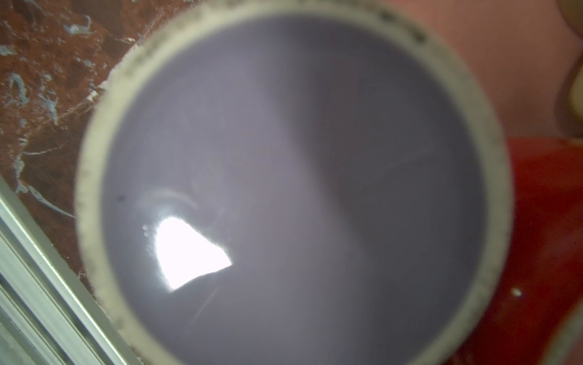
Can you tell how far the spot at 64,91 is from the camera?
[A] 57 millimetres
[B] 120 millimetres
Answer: [B]
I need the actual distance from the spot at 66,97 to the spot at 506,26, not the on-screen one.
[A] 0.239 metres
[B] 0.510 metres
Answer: [A]
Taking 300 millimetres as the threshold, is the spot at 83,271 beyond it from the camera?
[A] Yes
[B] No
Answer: [B]
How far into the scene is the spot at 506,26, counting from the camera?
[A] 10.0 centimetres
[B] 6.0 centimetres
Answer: [A]
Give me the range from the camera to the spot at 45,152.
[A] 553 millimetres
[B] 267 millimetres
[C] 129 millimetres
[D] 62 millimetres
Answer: [C]
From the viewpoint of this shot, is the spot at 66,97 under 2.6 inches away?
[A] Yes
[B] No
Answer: [B]
